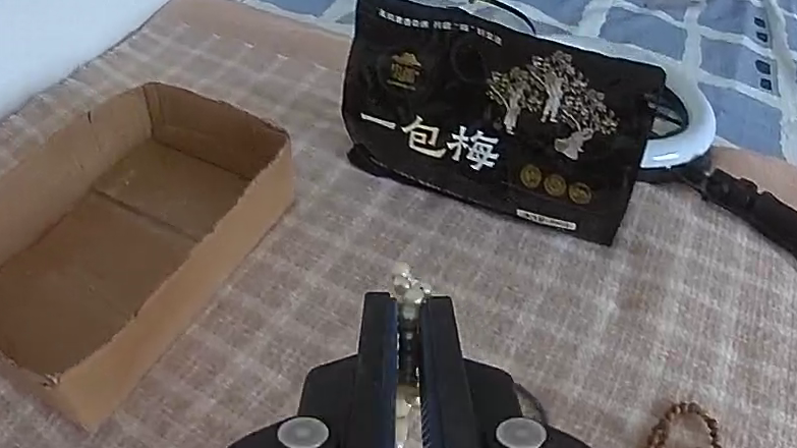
Please report the distance between the lens and the black snack bag @ x=465, y=106. Report lengths in cm. Format: JSON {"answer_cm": 46.6}
How far from the camera would you say the cardboard box @ x=103, y=244 is (cm)? Format: JSON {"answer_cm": 43.6}
